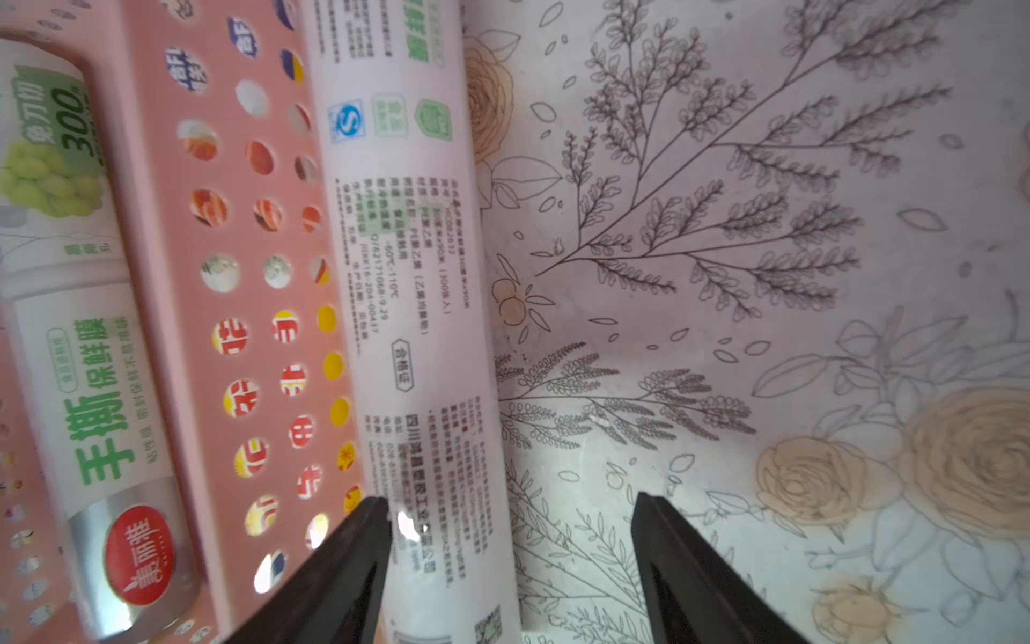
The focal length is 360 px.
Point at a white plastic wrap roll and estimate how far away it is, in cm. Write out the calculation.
Location: (384, 50)
Edge pixels: (345, 328), (486, 314)
Span in the image = √((486 − 345)² + (328 − 314)²) = 142 px
True span ≈ 4.1 cm
Depth = focal length × true span / span in the image = 360 × 4.1 / 142 = 10.4 cm
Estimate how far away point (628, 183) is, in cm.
11.7
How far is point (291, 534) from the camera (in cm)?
9.9
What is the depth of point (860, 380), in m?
0.10
